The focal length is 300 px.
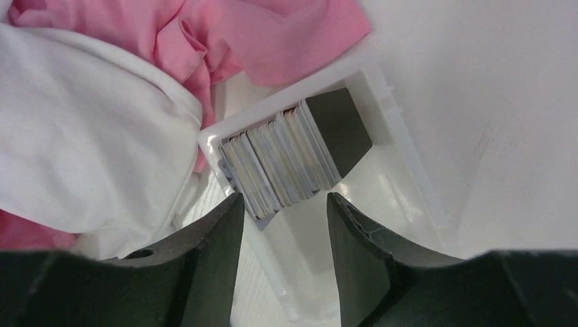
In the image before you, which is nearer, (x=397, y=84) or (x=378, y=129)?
(x=378, y=129)

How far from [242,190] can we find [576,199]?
0.28 meters

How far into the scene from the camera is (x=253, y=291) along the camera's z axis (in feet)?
0.92

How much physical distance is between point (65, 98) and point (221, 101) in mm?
112

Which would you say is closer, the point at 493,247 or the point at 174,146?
the point at 174,146

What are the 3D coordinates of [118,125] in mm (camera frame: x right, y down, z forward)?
(-125, -29, 217)

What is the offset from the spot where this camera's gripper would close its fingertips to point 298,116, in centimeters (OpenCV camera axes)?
(0.8, -4.6, 2.9)

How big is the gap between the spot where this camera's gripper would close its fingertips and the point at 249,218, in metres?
0.05

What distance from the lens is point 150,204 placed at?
0.23m

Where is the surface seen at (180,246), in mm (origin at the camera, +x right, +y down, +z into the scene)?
(-29, 22, 81)

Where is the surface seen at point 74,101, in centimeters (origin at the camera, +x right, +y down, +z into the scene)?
(-14.9, -4.4, 20.4)

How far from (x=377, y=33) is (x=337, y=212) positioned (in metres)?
0.19

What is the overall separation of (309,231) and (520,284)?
0.797ft

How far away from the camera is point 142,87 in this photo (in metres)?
0.22

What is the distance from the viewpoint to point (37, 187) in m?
0.21

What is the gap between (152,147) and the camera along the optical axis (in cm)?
22.8

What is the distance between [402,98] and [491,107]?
7.4cm

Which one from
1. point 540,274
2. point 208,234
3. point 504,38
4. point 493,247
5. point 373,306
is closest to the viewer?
point 540,274

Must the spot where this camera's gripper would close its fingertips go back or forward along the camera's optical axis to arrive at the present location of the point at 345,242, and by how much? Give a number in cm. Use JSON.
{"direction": "back", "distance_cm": 4.8}

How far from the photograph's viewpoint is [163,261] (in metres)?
0.06

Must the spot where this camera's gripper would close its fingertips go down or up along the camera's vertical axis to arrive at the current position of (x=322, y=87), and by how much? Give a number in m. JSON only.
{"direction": "up", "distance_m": 0.063}

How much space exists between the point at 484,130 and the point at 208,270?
25.7cm

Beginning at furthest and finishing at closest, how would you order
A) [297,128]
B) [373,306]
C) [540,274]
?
[297,128] → [373,306] → [540,274]

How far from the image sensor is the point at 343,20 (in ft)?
0.77

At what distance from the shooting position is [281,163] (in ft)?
0.60

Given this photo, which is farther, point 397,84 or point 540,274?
point 397,84

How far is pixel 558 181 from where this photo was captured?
0.25 meters
